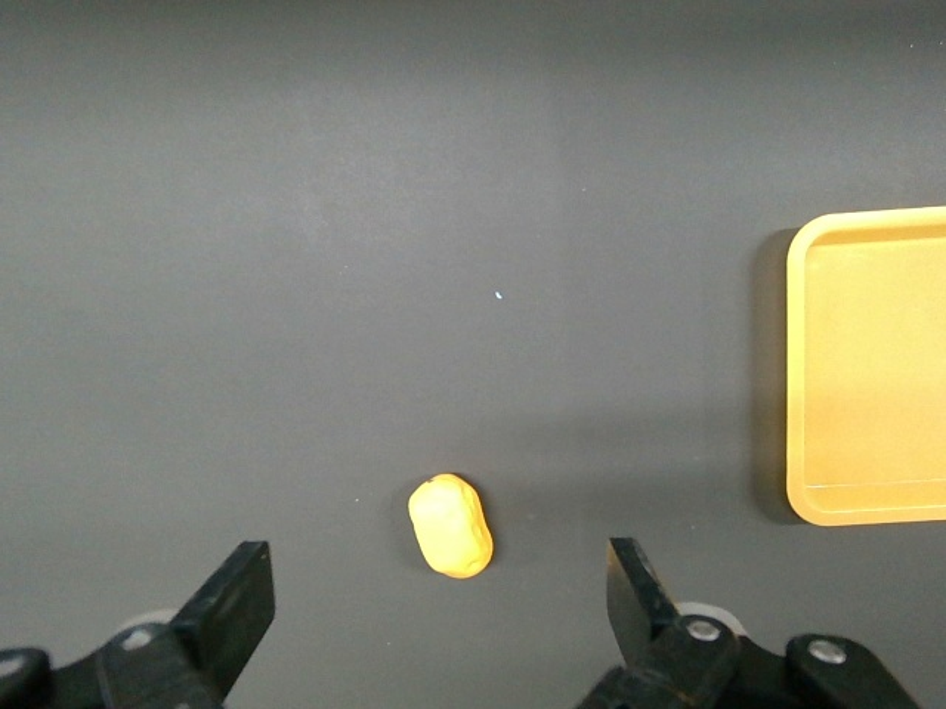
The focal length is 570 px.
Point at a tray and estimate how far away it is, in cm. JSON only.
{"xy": [872, 368], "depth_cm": 49.6}
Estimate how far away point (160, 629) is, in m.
0.109
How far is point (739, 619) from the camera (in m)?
0.534
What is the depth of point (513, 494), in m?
0.525
